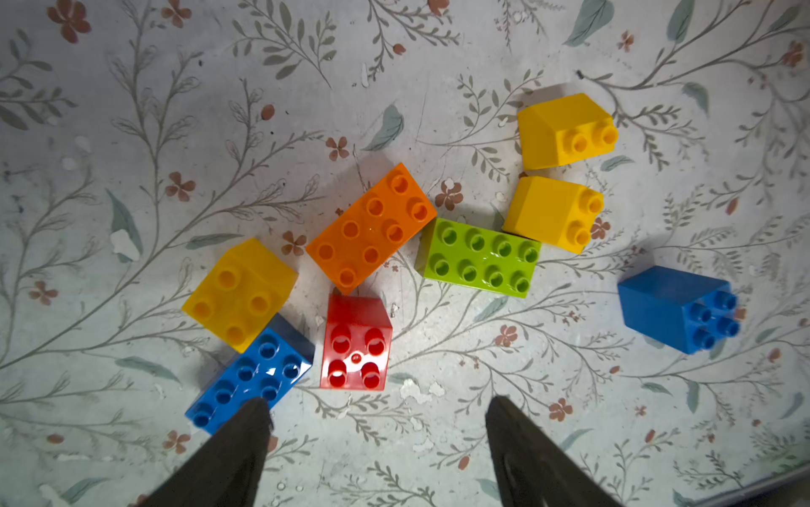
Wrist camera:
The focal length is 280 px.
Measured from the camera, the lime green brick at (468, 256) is 0.147 m away.
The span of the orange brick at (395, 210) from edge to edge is 0.029 m.
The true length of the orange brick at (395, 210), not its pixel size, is 0.060 m.
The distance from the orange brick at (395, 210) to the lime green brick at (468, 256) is 0.045 m.
